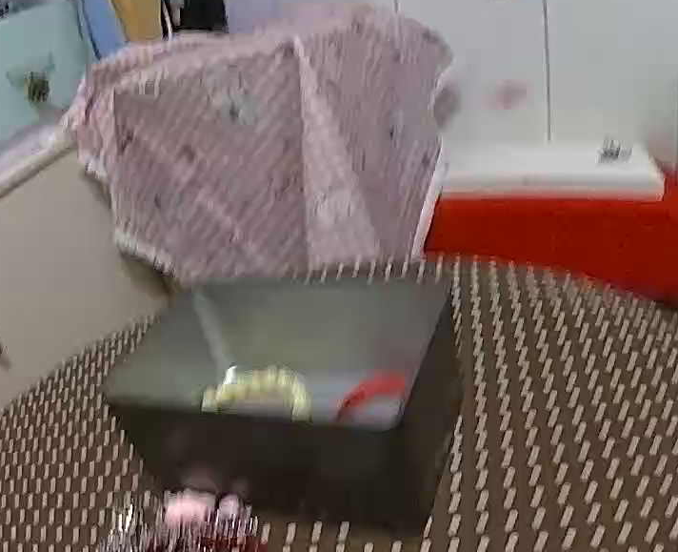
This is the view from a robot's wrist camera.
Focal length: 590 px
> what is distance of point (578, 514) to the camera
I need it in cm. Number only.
21.5
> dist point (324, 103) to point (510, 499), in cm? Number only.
82.2
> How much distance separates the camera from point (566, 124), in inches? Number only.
61.2
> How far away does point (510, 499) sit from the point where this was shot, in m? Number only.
0.231
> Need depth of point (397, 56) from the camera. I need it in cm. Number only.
129.2
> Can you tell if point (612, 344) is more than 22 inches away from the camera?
No
